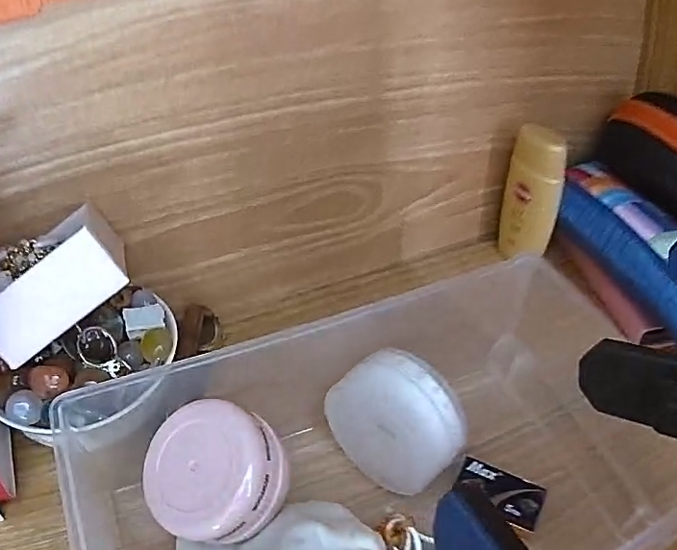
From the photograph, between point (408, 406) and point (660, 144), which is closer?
point (408, 406)

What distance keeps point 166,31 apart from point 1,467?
236 mm

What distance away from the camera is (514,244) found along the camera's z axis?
1.413 ft

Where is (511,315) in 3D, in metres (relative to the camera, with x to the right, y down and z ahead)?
(0.102, 0.022, 0.338)

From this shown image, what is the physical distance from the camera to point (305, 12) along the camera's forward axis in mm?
303

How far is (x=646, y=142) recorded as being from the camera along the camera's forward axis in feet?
1.259

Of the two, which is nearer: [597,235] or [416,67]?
[416,67]

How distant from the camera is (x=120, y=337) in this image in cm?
28.1

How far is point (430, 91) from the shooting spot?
14.56 inches

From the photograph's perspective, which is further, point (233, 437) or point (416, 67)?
point (416, 67)

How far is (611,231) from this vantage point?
14.88 inches

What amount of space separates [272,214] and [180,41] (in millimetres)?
124

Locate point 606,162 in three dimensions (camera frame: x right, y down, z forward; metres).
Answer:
(0.214, -0.090, 0.429)

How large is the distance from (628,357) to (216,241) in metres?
0.269

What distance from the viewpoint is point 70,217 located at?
11.49 inches

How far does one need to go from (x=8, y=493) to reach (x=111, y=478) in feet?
0.178

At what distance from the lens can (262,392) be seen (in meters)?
0.277
